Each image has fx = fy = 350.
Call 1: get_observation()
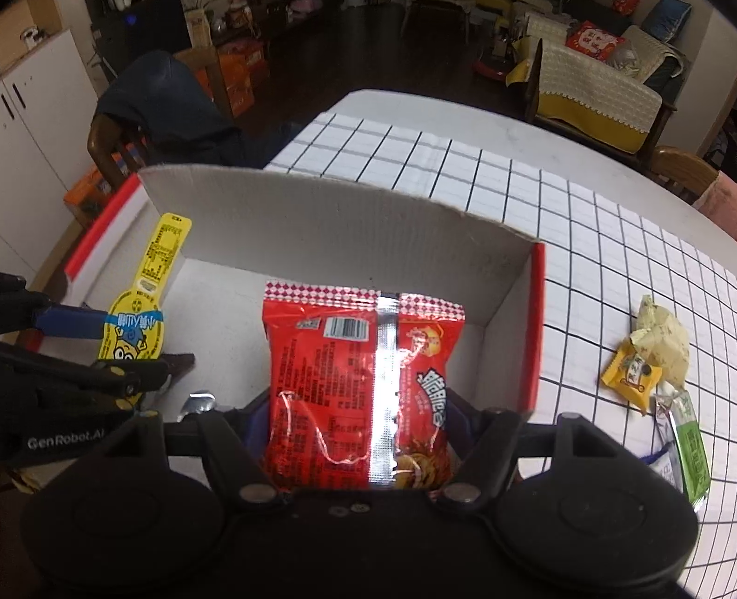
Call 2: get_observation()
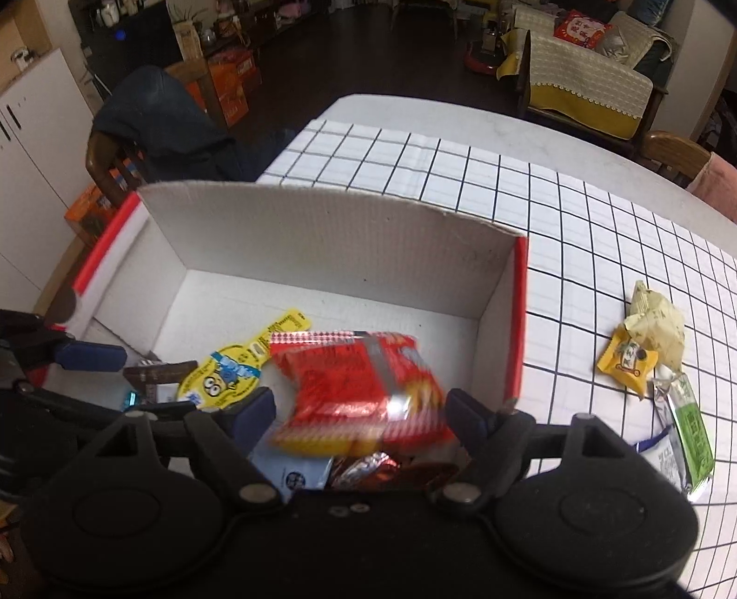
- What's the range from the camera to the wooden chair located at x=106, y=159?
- 48.6 centimeters, roughly.
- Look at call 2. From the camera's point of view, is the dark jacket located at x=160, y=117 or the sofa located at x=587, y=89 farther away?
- That would be the sofa.
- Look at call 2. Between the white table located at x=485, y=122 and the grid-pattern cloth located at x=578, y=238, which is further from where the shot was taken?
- It would be the white table.
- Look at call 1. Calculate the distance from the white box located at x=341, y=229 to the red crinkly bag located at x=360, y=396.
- Looks like 12.0 centimeters.
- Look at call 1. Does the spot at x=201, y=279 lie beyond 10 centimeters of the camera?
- yes
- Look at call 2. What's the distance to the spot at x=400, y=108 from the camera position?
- It's 43.5 centimeters away.
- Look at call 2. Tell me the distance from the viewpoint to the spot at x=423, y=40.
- About 234.7 centimeters from the camera.
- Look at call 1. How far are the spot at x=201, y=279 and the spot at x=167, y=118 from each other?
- Close to 50.7 centimeters.
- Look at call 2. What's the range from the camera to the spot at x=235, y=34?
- The depth is 191.2 centimeters.
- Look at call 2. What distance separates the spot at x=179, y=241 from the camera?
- 26.7 centimeters, roughly.
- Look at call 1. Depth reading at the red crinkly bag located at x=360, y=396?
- Roughly 12.6 centimeters.
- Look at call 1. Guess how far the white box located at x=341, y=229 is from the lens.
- 21.4 centimeters from the camera.
